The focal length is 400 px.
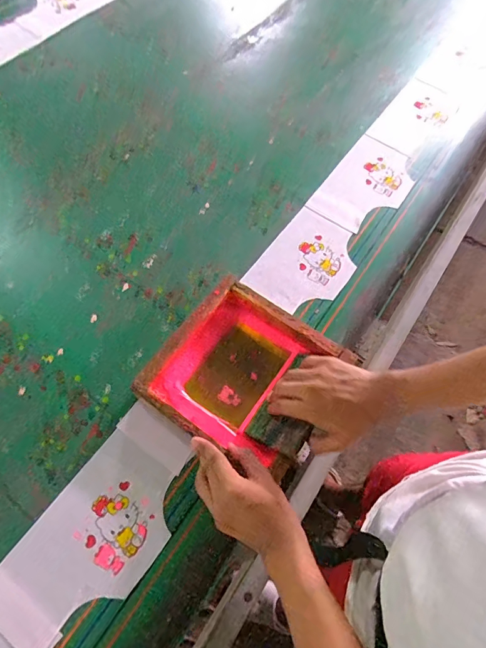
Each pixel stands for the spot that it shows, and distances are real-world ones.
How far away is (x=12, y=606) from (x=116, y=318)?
1.332 ft

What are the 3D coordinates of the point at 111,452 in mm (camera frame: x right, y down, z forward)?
(-187, 183, 572)

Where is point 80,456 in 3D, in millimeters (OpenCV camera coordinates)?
(-233, 190, 575)

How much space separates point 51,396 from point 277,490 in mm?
364

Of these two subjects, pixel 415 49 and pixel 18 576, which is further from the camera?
pixel 415 49

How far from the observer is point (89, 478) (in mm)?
555

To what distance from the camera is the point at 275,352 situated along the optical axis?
0.65 metres

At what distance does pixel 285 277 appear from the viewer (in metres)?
0.72

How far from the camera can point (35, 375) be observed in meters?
0.62

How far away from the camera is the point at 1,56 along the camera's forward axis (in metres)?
0.97

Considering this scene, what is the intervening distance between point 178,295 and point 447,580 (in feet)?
1.76

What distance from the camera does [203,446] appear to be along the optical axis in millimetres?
537

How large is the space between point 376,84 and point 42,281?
40.75 inches

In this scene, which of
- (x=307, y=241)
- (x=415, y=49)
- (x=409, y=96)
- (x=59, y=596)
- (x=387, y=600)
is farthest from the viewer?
(x=415, y=49)

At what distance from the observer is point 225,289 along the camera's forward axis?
651 millimetres

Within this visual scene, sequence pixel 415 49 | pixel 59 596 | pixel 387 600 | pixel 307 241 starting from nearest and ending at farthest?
pixel 387 600 → pixel 59 596 → pixel 307 241 → pixel 415 49

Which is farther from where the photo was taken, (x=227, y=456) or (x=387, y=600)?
(x=227, y=456)

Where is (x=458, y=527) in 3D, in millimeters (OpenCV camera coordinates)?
(191, 180, 355)

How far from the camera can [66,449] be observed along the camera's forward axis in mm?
580

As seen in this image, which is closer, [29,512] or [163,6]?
[29,512]

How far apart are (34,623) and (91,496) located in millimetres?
149

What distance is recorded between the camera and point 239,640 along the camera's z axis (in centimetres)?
50.3

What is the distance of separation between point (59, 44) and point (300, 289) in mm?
882
